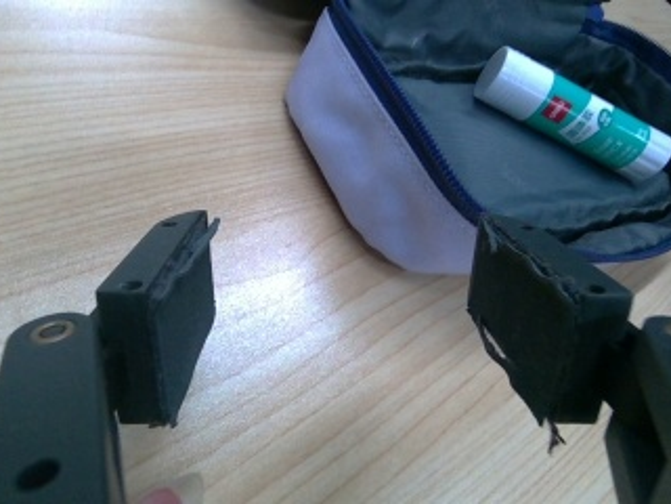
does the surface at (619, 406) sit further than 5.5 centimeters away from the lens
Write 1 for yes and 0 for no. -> 1
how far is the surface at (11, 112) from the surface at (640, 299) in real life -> Estimated: 25.5 centimeters.
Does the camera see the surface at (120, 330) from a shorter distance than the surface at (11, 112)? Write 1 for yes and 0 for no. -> 1
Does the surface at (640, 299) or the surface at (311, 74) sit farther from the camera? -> The surface at (640, 299), I'd say.
